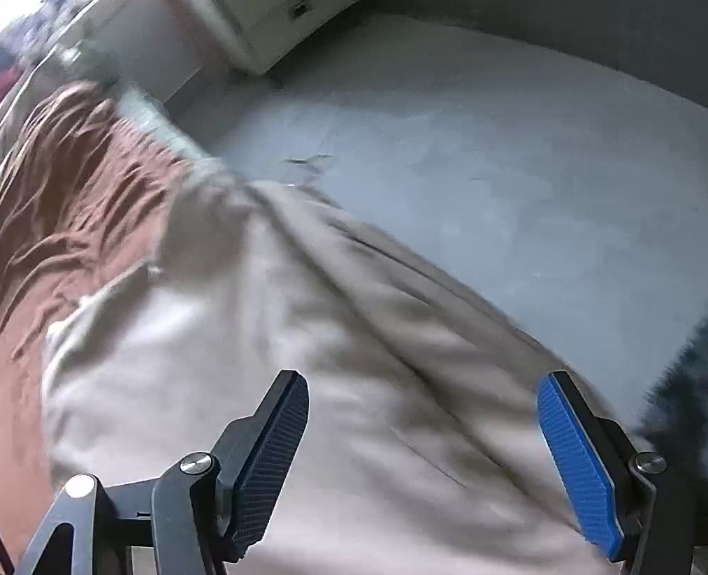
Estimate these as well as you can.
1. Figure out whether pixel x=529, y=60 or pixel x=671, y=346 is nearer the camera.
Pixel x=671, y=346.
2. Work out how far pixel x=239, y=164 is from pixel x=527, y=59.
About 91.9 centimeters.
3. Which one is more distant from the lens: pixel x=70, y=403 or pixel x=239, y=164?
Pixel x=239, y=164.
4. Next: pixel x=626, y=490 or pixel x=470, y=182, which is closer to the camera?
Pixel x=626, y=490.
